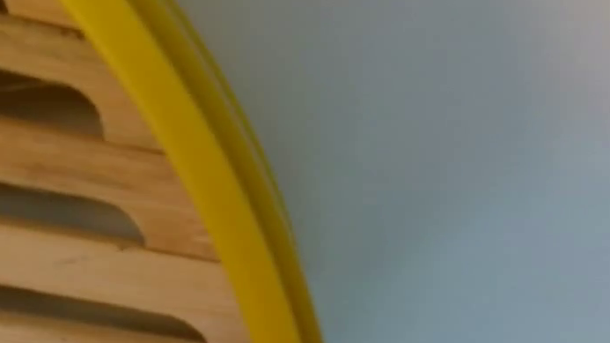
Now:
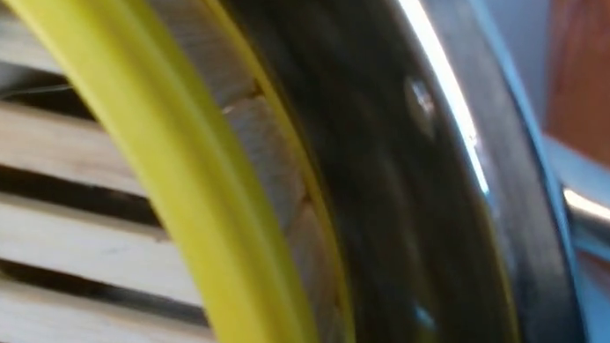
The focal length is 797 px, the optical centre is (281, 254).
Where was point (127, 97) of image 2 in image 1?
moved
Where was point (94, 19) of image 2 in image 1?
moved
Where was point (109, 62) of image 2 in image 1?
moved
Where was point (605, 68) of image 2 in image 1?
out of view
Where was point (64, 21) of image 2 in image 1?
moved
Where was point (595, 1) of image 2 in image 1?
out of view
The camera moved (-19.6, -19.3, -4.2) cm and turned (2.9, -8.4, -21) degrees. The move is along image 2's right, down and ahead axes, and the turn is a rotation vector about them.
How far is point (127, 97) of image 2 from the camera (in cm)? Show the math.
In image 1: it moved, so can't triangulate
Estimated depth: about 6.6 cm
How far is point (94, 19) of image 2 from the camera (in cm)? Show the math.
In image 1: it moved, so can't triangulate
Estimated depth: about 6.5 cm
